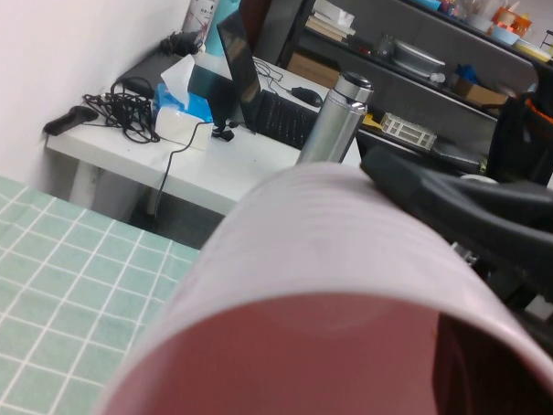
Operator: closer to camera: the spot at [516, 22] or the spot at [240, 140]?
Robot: Measured from the camera, the closer of the spot at [516, 22] and the spot at [240, 140] is the spot at [240, 140].
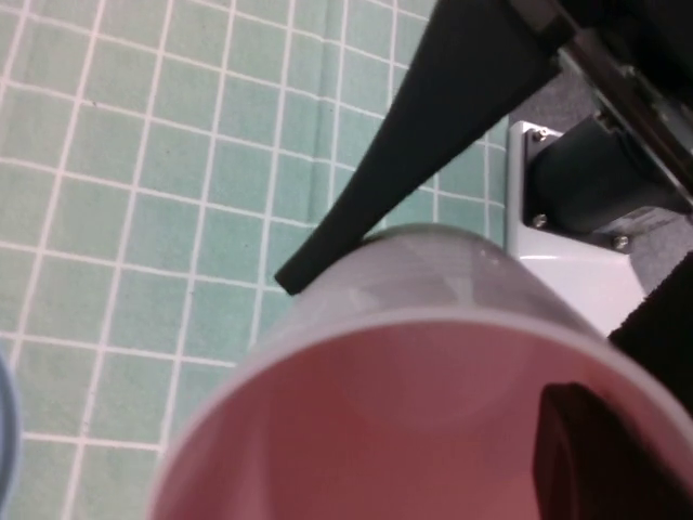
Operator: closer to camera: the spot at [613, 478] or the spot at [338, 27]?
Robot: Measured from the camera, the closer of the spot at [613, 478] and the spot at [338, 27] is the spot at [613, 478].
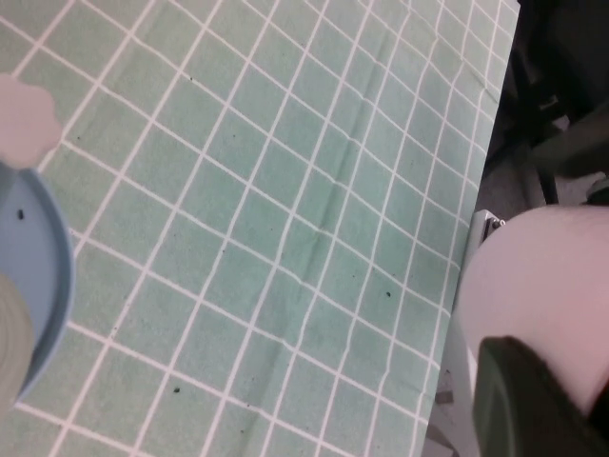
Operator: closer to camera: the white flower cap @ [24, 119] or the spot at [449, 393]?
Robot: Measured from the camera, the closer of the white flower cap @ [24, 119] and the spot at [449, 393] is the white flower cap @ [24, 119].
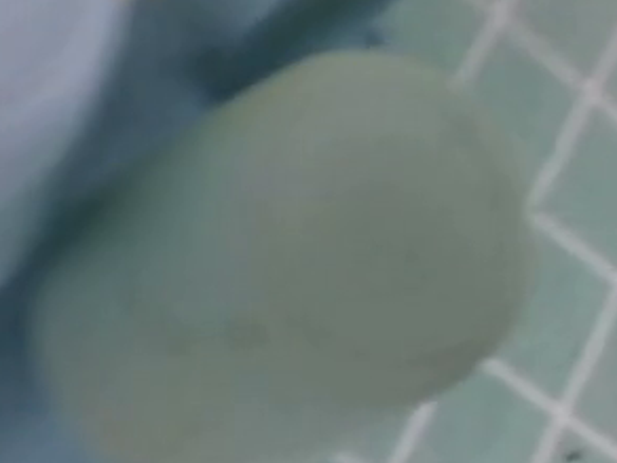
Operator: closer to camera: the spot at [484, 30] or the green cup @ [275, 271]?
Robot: Measured from the camera, the closer of the spot at [484, 30] and the green cup @ [275, 271] is the green cup @ [275, 271].
